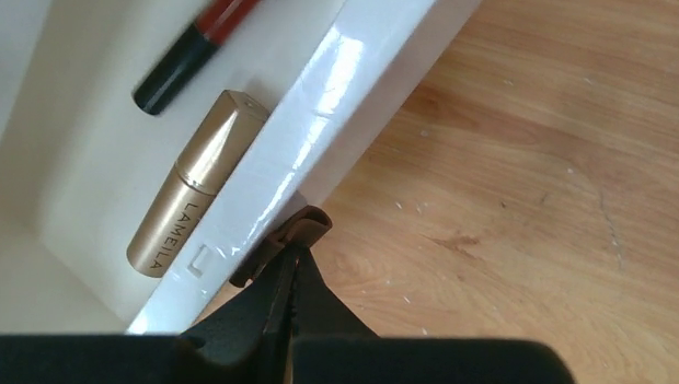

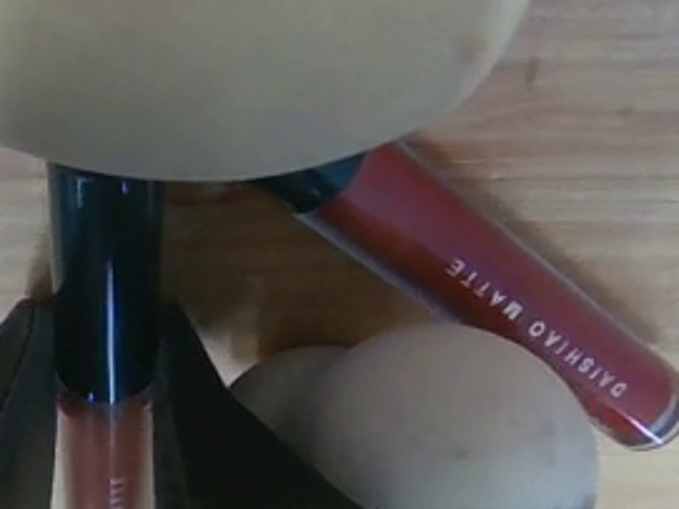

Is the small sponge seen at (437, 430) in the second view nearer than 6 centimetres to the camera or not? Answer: No
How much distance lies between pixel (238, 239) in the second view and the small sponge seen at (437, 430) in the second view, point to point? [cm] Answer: About 3.7 centimetres
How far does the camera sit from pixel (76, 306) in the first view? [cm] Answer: About 20.5 centimetres
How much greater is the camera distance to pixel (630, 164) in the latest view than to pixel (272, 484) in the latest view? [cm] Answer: About 5.1 centimetres
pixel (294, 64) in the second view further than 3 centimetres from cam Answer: Yes
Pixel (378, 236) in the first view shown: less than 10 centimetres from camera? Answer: No
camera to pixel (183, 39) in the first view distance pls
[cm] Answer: About 17.1 centimetres
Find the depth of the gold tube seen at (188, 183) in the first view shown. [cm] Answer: About 15.7 centimetres
